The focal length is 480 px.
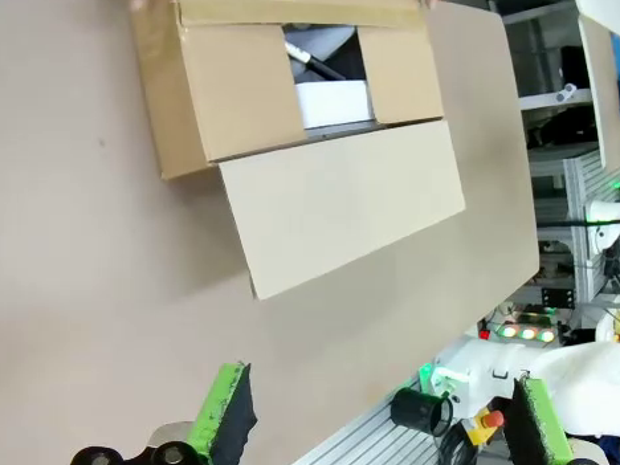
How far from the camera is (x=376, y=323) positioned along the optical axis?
0.68 meters

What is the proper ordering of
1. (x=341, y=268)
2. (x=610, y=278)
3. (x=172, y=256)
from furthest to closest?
1. (x=610, y=278)
2. (x=341, y=268)
3. (x=172, y=256)

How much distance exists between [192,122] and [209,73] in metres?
0.04

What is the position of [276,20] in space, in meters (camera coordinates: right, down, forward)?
(-0.035, -0.204, 0.434)

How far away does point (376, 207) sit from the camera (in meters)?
0.52

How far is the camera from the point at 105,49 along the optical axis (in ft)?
1.42

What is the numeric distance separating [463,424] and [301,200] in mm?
838

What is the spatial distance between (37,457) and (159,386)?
0.15 m

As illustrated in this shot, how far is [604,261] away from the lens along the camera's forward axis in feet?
6.05

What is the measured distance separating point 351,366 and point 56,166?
0.45 m

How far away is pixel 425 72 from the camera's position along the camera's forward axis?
58.3 cm

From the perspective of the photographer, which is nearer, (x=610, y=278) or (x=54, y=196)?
(x=54, y=196)

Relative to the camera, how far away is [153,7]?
40.4 centimetres

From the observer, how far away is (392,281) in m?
0.70

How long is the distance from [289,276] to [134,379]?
19.3 cm

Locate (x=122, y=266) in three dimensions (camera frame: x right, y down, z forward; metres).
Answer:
(-0.185, 0.032, 0.450)

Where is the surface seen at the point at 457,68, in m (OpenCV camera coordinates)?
(0.265, -0.304, 0.818)

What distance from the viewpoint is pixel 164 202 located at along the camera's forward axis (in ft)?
1.57

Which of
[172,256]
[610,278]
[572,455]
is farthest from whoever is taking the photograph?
[610,278]

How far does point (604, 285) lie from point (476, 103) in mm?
1535

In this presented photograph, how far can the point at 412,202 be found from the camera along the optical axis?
0.56 m

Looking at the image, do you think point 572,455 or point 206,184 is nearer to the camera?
point 572,455

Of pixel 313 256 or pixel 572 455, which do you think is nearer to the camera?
pixel 572 455
